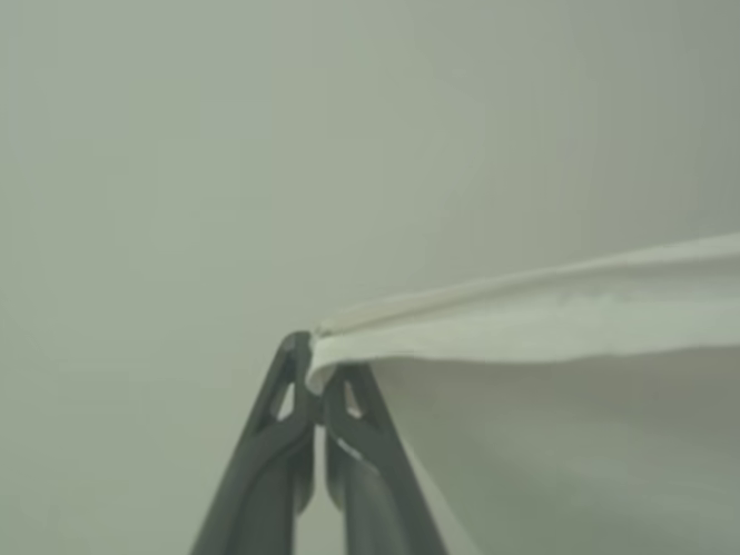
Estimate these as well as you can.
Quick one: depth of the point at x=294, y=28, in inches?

14.5 inches

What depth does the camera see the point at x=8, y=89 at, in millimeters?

354 millimeters

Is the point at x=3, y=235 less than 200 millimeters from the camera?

no

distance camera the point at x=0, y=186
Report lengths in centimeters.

35.4 centimeters

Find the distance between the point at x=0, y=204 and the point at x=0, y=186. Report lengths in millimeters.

12 millimeters

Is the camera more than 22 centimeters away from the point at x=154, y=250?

yes

